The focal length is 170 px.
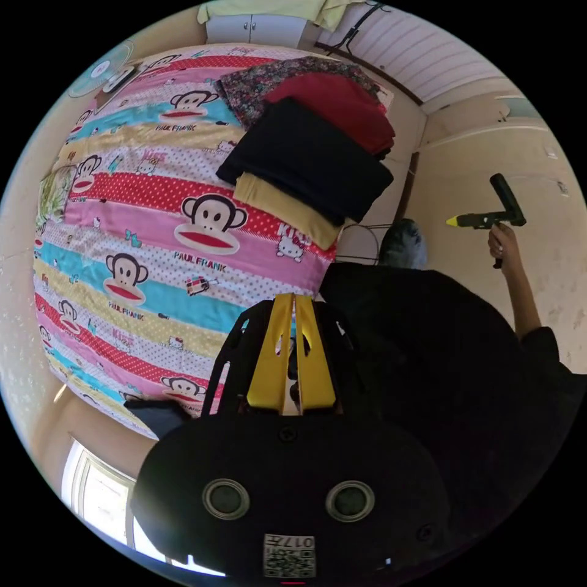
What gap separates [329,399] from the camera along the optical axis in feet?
0.201

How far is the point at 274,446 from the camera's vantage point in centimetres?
4.2

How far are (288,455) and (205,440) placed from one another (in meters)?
0.027

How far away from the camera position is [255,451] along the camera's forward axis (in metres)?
0.040

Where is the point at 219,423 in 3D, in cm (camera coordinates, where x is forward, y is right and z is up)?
(4.7, -2.6, -4.2)

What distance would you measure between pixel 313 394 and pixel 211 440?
4.2cm

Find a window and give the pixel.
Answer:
(98, 507)

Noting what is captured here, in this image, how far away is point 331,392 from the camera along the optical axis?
6.4 cm

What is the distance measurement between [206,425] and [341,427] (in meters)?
0.046

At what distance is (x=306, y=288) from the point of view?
19.32 inches

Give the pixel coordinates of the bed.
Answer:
(121, 244)

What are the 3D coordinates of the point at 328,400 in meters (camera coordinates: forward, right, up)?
(0.061, 0.013, -0.040)

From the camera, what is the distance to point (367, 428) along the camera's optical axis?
1.80 inches

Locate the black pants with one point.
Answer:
(156,413)

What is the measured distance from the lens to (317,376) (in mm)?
71

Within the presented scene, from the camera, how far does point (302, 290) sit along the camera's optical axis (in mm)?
485

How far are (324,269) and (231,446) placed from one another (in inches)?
19.36
